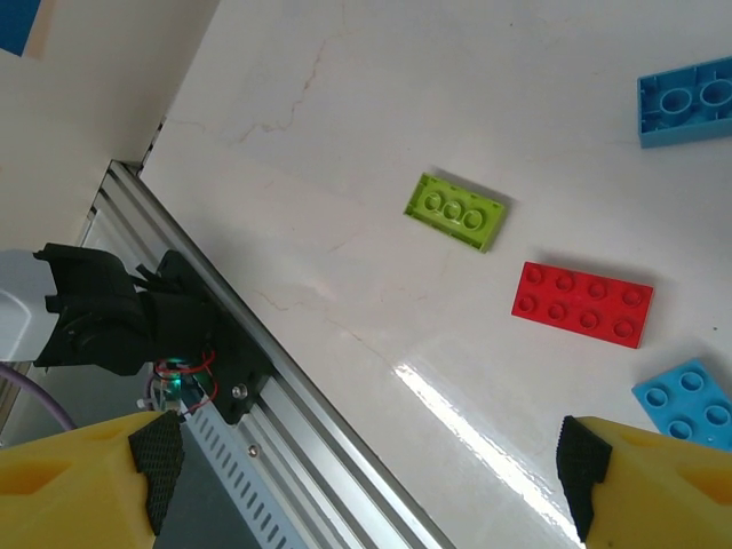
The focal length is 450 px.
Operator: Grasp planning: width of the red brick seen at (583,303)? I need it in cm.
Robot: 3.1 cm.
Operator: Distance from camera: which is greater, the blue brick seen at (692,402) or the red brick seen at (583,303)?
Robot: The red brick.
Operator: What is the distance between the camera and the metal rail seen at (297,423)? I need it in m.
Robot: 0.360 m.
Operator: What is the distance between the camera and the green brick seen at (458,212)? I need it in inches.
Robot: 11.5 in.
